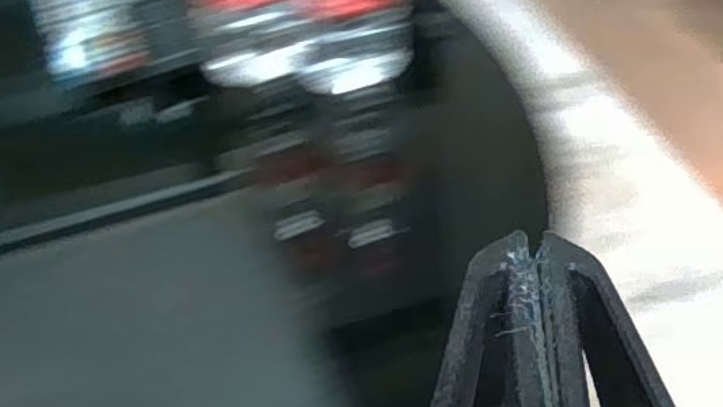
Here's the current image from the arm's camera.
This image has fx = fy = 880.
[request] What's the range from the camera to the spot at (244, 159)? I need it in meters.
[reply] It's about 0.629 m away.
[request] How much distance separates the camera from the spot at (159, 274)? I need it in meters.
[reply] It's about 0.524 m away.
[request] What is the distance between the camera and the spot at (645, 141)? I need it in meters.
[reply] Close to 1.309 m.
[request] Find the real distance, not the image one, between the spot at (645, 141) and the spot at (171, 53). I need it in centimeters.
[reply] Close to 81.0 cm.
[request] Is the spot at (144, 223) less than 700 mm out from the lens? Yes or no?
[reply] Yes.
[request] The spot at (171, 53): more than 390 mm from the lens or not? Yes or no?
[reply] Yes.
